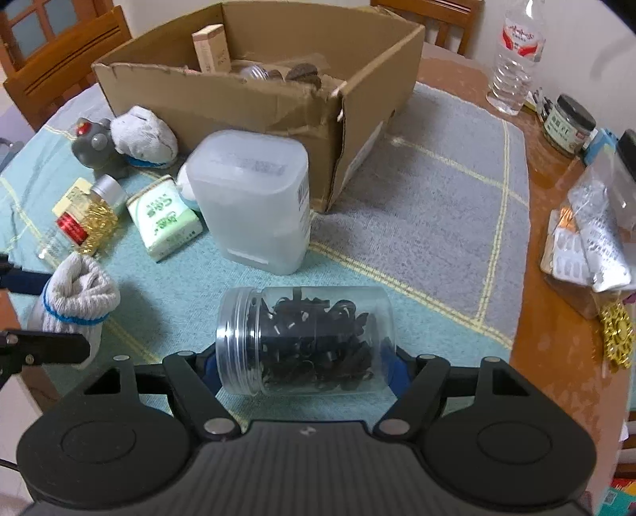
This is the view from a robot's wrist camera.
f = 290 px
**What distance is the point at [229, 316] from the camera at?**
11.6 cm

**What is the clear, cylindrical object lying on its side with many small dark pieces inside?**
A transparent jar

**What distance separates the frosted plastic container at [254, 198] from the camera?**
13.6 cm

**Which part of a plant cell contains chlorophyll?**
The chloroplast

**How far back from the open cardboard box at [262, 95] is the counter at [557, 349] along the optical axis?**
2.7 cm

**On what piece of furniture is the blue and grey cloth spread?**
The cloth is spread on a wooden table.

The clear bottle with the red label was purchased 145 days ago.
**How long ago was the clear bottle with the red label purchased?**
It was purchased 145 days ago.

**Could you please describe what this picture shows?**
A black gripper is positioned before a cluttered table holding a cardboard box, various containers, a grey toy mouse and other small household items.

